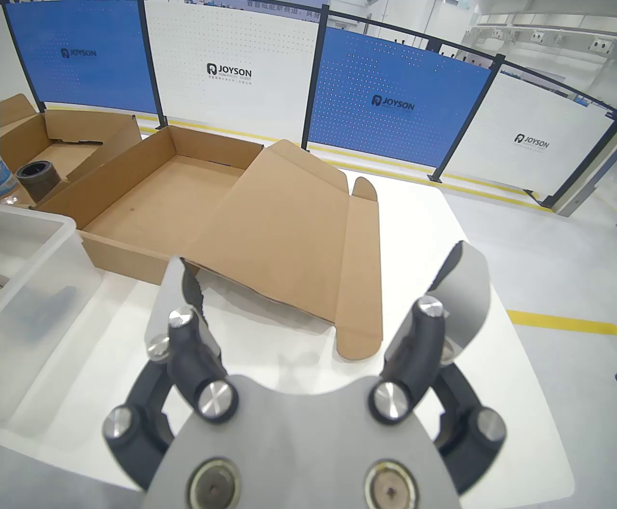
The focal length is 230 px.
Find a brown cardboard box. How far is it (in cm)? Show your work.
Position in the image: (273, 220)
Edge pixels: (97, 168), (379, 272)
Size in the image = √((379 - 97)² + (272 - 168)²) = 301 px
Real size ≈ 48.3 cm
Distance = focal length × real size / size in the image = 230 × 48.3 / 301 = 36.9 cm
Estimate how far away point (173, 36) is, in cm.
181.6
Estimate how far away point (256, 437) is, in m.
0.053
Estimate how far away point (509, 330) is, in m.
0.337
